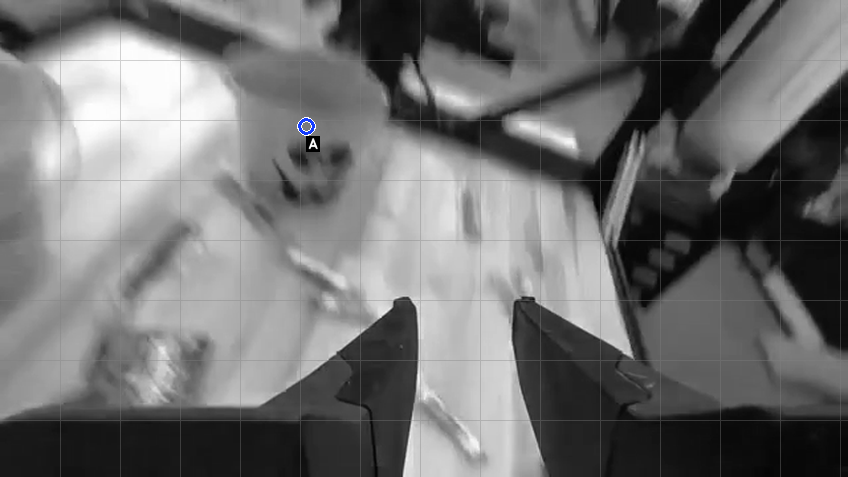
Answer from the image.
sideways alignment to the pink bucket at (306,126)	11cm left
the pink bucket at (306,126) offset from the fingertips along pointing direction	27cm
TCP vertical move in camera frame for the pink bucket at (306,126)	up
